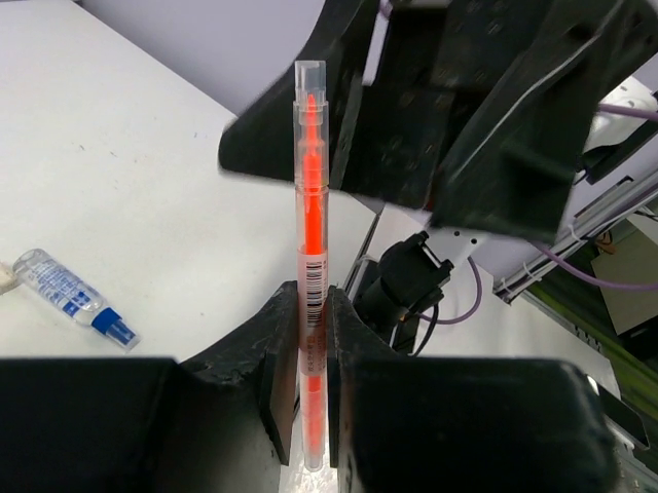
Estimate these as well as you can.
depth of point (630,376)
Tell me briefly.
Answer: The range from the camera to point (630,376) is 2648 millimetres.
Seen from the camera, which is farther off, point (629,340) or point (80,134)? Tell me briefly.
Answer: Ranking point (629,340) and point (80,134) by depth, the farther comes out as point (629,340).
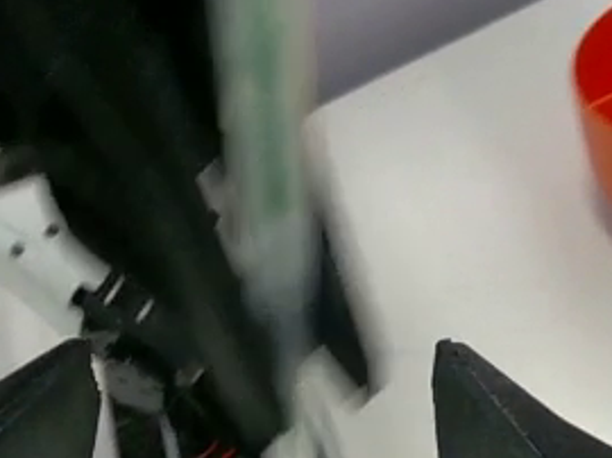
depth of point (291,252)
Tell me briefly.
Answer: The range from the camera to point (291,252) is 149 millimetres.
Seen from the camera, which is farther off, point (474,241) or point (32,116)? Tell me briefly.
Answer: Ranking point (474,241) and point (32,116) by depth, the farther comes out as point (474,241).
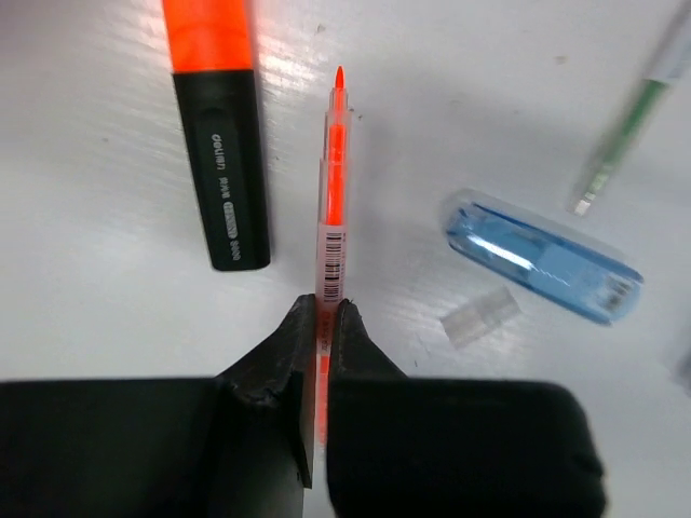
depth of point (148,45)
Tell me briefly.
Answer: The range from the camera to point (148,45) is 149 millimetres.
